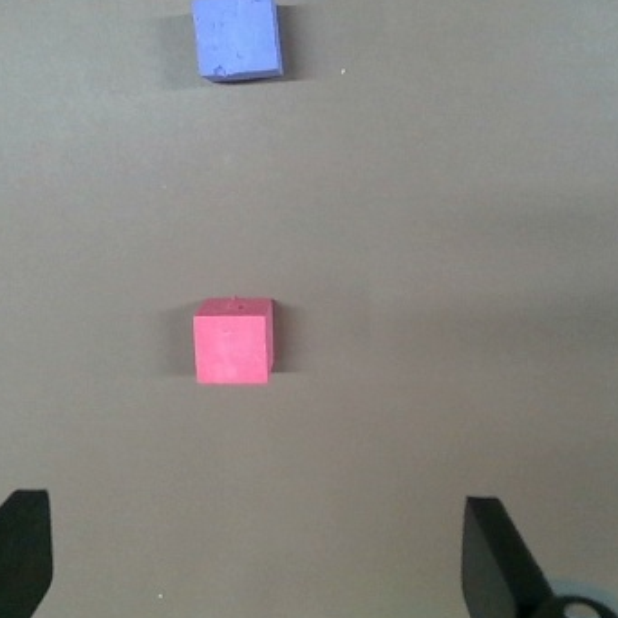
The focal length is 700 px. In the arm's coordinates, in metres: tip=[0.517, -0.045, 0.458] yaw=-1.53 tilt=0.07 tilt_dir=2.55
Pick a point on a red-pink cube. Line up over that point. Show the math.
Red-pink cube: at (230, 326)
Spot straight below the gripper: (314, 264)
Gap right in the picture ≈ -0.068 m
Gap up in the picture ≈ -0.042 m
Picture right, in the arm's axes = (cos(yaw), sin(yaw)) = (cos(-1.53), sin(-1.53)) = (0.041, -0.999)
Picture up, in the arm's axes = (-sin(yaw), cos(yaw)) = (0.999, 0.041)
Move = gap right × picture right + gap up × picture up = -0.068 × (0.041, -0.999) + (-0.042) × (0.999, 0.041) = (-0.045, 0.066) m
Target = tip + move = (0.517, -0.045) + (-0.045, 0.066) = (0.472, 0.021) m
Distance to move = √((-0.045)² + 0.066²) = 0.080 m
Lined up before moving (within 0.02 m)? 0.080 ≥ 0.02, so no
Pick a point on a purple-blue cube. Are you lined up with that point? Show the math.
Purple-blue cube: at (237, 29)
Spot straight below the gripper: (314, 264)
Gap right in the picture ≈ -0.053 m
Gap up in the picture ≈ 0.190 m
Picture right, in the arm's axes = (cos(yaw), sin(yaw)) = (cos(-1.53), sin(-1.53)) = (0.041, -0.999)
Picture up, in the arm's axes = (-sin(yaw), cos(yaw)) = (0.999, 0.041)
Move = gap right × picture right + gap up × picture up = -0.053 × (0.041, -0.999) + 0.190 × (0.999, 0.041) = (0.188, 0.061) m
Target = tip + move = (0.517, -0.045) + (0.188, 0.061) = (0.705, 0.016) m
Distance to move = √(0.188² + 0.061²) = 0.198 m
Lined up (within 0.02 m)? 0.198 ≥ 0.02, so no
